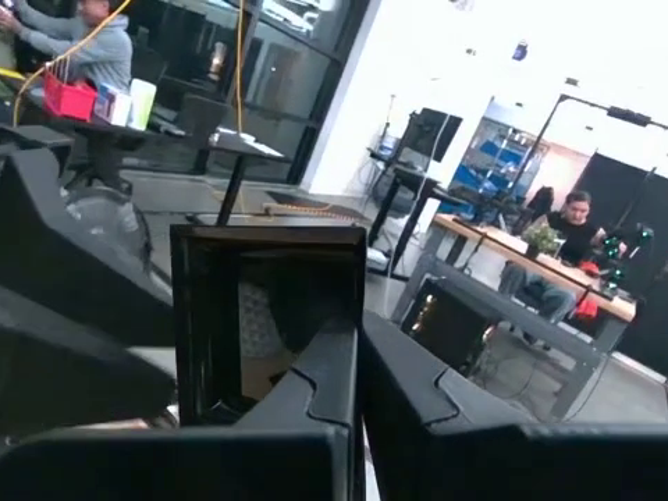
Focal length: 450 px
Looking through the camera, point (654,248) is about 407.0 cm away.
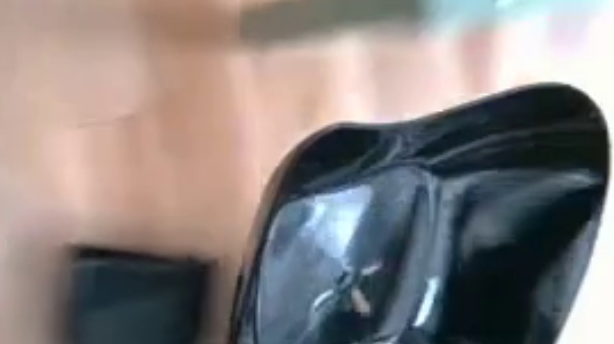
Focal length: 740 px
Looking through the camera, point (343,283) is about 13.7 cm away.
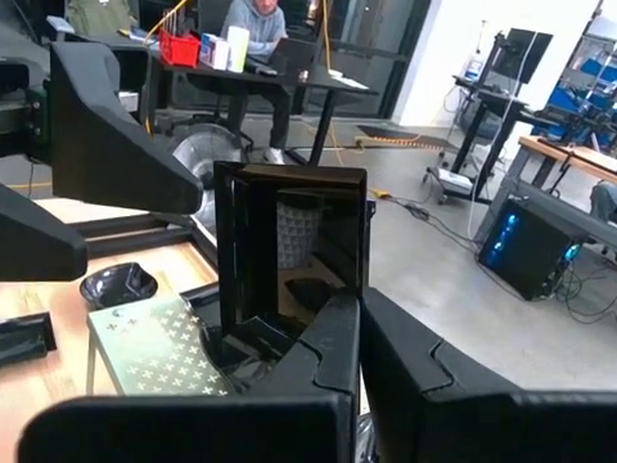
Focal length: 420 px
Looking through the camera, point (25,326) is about 46.5 cm away.
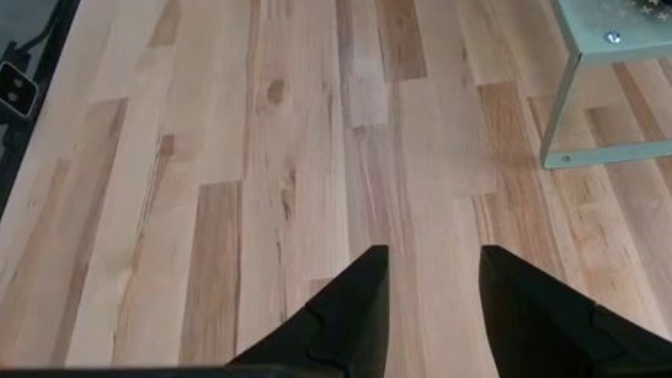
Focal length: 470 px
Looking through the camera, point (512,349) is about 8.0 cm away.
